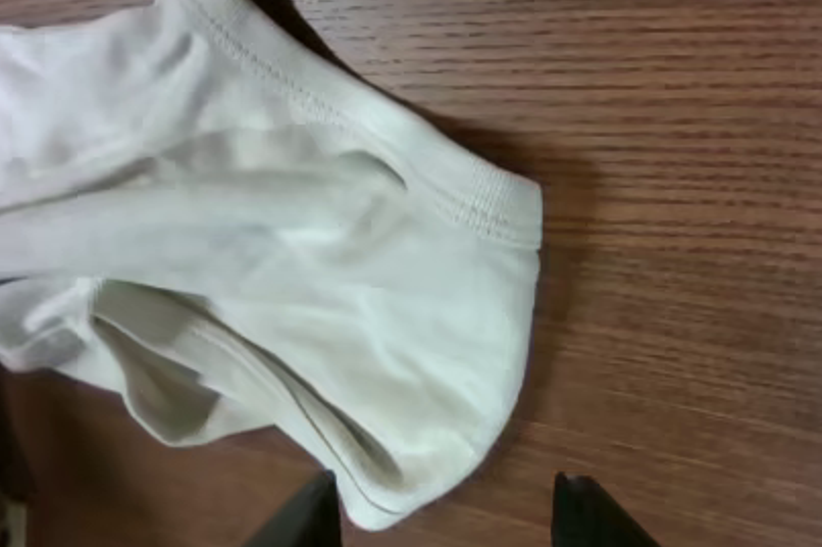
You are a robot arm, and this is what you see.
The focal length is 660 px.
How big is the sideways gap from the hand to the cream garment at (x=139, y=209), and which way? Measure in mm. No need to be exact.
left 96
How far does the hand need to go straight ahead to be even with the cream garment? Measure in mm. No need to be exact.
110
